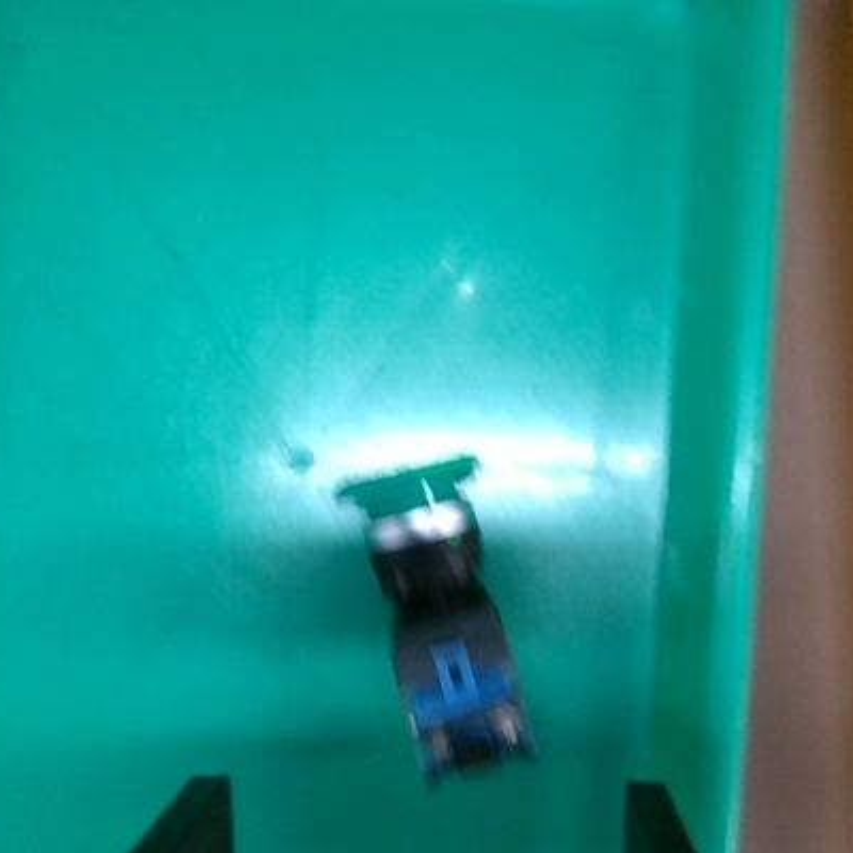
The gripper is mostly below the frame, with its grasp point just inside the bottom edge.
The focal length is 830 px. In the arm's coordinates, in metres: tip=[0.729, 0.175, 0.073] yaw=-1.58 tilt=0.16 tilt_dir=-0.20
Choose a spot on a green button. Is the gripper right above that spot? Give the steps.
Green button: pixel (444, 619)
Going straight down, the gripper lands at: (439, 759)
Error right in the image: about 0.002 m
Error up in the image: about 0.035 m
Image right, in the arm's axes = (cos(yaw), sin(yaw)) = (cos(-1.58), sin(-1.58)) = (-0.009, -1.000)
Image up, in the arm's axes = (-sin(yaw), cos(yaw)) = (1.000, -0.009)
Move = error right * image right + error up * image up = 0.002 * (-0.009, -1.000) + 0.035 * (1.000, -0.009) = (0.035, -0.002) m
Target = tip + move = (0.729, 0.175) + (0.035, -0.002) = (0.764, 0.173) m
Length of the move = sqrt(0.035^2 + (-0.002)^2) = 0.035 m
Lined up (within 0.02 m)? 0.035 >= 0.02, so no
